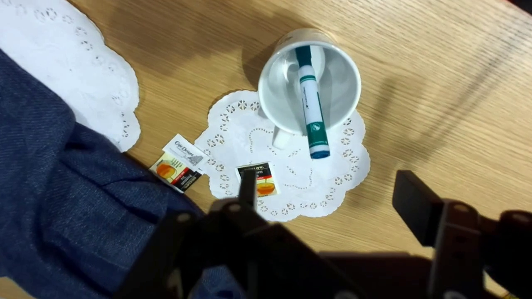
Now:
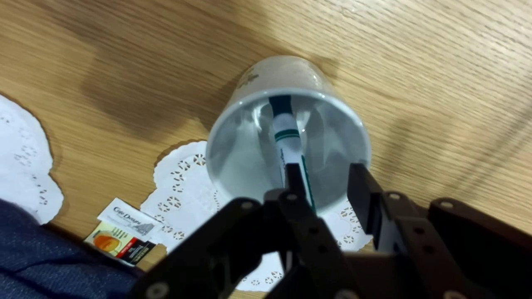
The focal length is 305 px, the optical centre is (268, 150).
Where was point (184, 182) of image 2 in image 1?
[229, 122]
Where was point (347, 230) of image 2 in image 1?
[347, 169]
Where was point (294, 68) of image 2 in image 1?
[315, 33]
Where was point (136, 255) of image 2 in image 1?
[186, 182]
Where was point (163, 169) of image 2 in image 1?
[215, 111]
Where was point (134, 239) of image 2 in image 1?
[186, 168]
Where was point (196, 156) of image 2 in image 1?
[240, 102]
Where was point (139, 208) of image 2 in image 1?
[193, 143]
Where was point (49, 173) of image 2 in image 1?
[134, 111]
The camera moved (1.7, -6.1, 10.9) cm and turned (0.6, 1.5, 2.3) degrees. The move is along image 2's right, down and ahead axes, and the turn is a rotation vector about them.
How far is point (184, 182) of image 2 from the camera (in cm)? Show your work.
Match in image 1: (229, 122)
Lens distortion: small
With the camera's turn undone = (229, 122) rotated by (-0.6, -1.5, -2.3) degrees = (220, 127)
Parallax in y = 127 − 182 = -55 px
Pixels from centre = 127 − 150 = -23 px
Depth = (focal length × move down − pixels from centre × move ahead) / parallax = (305 × (-6.1) − (-23) × 10.9) / (-55) = (-1860.5 − (-250.7)) / (-55) = -1609.8 / (-55) = 29.3 cm
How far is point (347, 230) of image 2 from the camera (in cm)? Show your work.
Match in image 1: (347, 169)
Lens distortion: small
With the camera's turn undone = (347, 169) rotated by (-0.6, -1.5, -2.3) degrees = (339, 169)
Parallax in y = 169 − 230 = -61 px
Pixels from centre = 169 − 150 = 19 px
Depth = (focal length × move down − pixels from centre × move ahead) / parallax = (305 × (-6.1) − 19 × 10.9) / (-61) = (-1860.5 − 207.1) / (-61) = -2067.6 / (-61) = 33.9 cm
